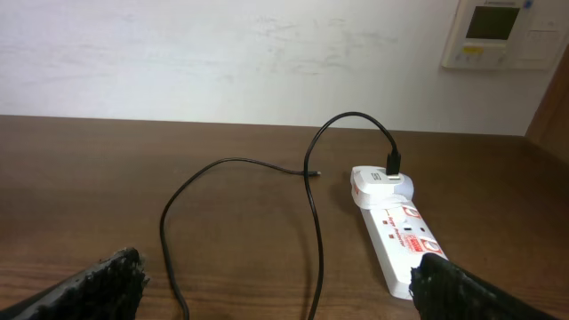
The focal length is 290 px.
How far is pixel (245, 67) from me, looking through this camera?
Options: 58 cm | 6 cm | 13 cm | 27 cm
58 cm
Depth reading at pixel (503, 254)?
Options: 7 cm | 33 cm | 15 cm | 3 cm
33 cm
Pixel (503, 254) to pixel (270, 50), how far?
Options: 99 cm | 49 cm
49 cm
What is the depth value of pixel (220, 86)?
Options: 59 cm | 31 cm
59 cm
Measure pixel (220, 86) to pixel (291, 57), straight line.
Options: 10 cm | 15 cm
15 cm
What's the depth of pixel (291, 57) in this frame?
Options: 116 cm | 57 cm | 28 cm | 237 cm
57 cm
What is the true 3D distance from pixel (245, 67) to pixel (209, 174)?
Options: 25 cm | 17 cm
25 cm
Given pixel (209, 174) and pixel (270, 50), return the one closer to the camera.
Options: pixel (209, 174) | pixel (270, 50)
pixel (209, 174)
